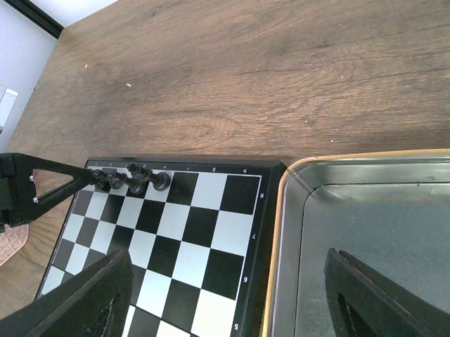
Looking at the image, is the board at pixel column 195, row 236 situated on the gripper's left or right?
Left.
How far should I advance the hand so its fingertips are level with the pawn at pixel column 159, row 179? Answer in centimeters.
16.4 cm.
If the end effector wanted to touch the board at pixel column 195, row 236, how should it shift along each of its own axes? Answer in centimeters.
Left by 2.7 cm, then down by 8.1 cm, then forward by 11.5 cm.
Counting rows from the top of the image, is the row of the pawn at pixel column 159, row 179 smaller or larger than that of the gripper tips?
Smaller.
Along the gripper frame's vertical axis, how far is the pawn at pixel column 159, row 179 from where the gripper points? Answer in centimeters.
Down by 5.1 cm.
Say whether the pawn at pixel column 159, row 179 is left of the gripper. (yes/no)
Yes.
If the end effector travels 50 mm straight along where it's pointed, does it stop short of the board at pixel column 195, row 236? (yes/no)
Yes.
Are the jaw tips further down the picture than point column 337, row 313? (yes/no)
No.
